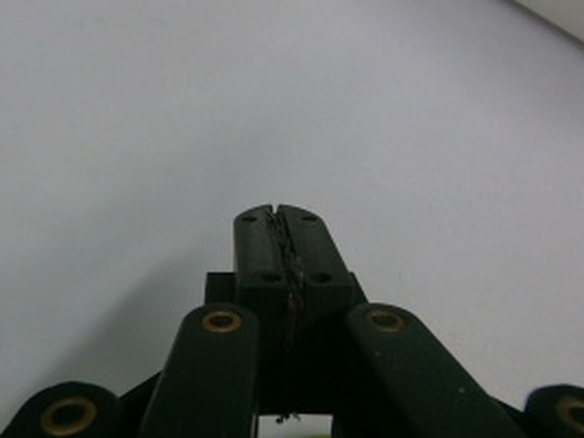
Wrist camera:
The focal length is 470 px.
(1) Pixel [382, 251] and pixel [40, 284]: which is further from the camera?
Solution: Pixel [382, 251]
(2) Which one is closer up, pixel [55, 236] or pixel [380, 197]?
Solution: Pixel [55, 236]
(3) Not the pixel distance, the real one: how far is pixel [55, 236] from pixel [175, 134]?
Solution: About 5.8 centimetres
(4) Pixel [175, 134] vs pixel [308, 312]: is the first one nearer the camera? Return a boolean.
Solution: False
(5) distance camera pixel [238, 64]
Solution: About 19.6 centimetres
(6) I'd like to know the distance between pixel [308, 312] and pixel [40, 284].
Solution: About 10.4 centimetres
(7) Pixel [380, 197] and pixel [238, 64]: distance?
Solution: About 8.0 centimetres
